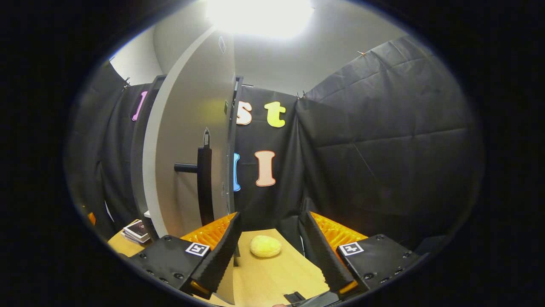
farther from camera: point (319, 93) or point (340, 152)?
point (319, 93)

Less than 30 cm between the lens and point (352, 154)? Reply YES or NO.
NO

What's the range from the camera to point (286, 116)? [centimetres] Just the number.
117.6

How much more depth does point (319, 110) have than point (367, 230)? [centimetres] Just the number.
43.1

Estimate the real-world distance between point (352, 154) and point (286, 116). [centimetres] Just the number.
74.3

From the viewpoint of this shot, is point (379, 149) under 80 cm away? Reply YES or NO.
YES

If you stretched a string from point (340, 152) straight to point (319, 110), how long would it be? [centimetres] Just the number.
40.5

